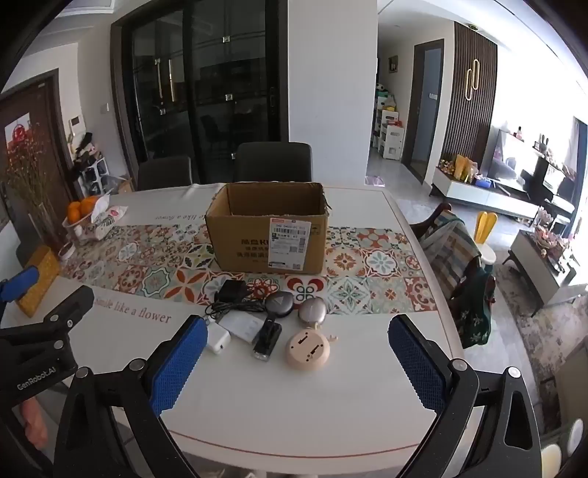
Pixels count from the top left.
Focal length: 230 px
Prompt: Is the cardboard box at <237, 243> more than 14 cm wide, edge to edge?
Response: Yes

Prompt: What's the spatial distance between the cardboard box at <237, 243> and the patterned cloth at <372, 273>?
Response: 30.4 cm

